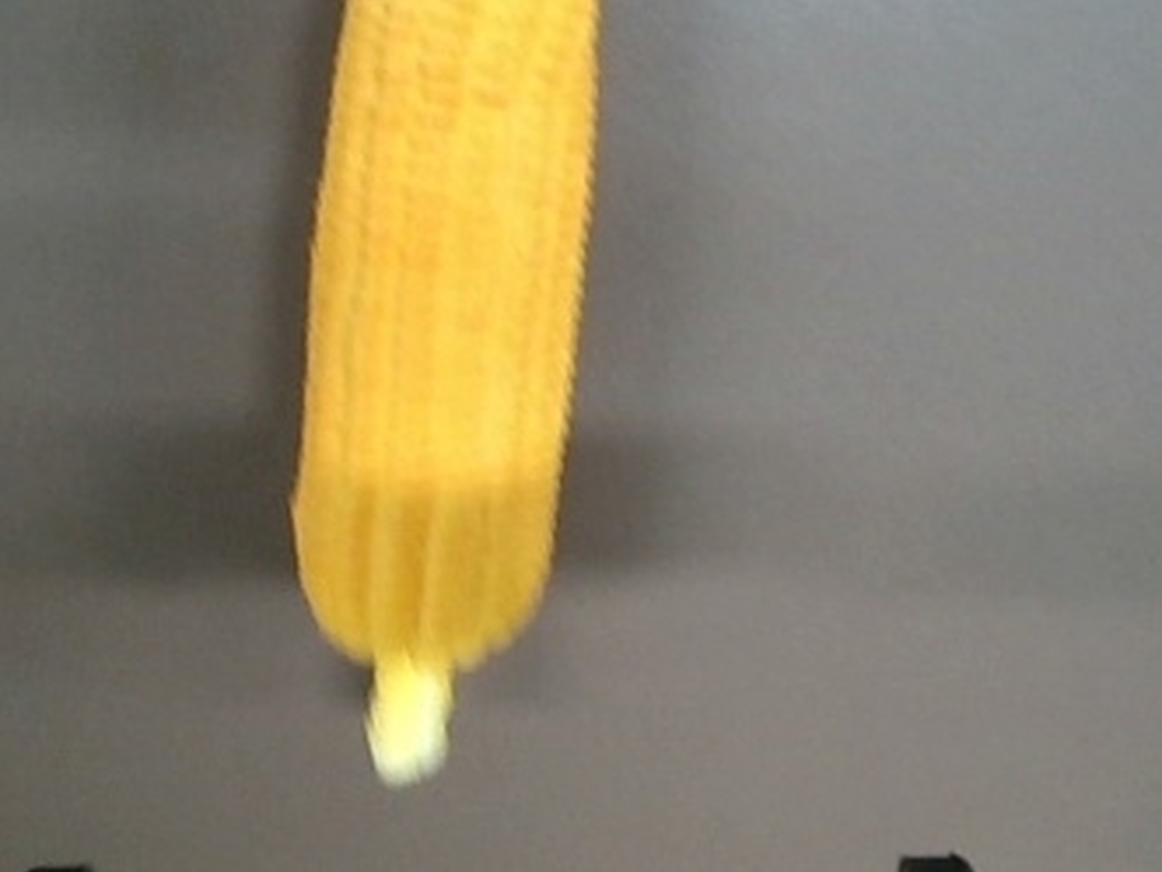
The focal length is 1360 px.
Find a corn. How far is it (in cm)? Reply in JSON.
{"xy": [456, 176], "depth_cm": 22.7}
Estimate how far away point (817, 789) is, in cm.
31.7
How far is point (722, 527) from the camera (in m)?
0.295
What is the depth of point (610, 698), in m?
0.306
